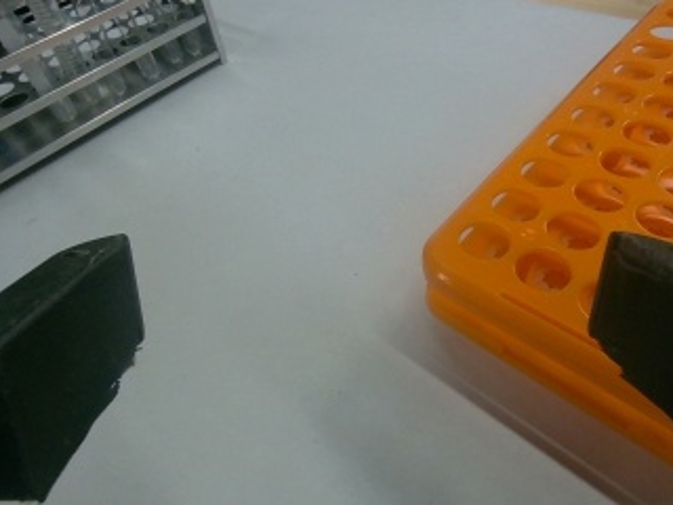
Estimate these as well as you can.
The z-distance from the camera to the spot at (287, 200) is 26 centimetres.
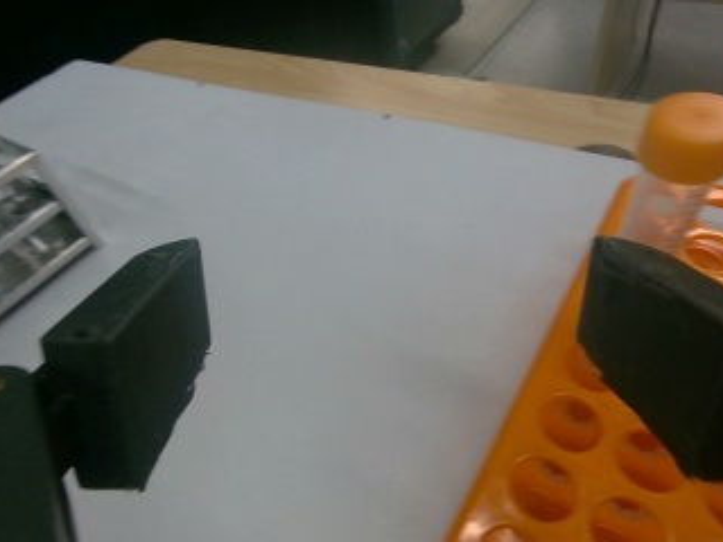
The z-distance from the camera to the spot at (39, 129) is 44 centimetres.
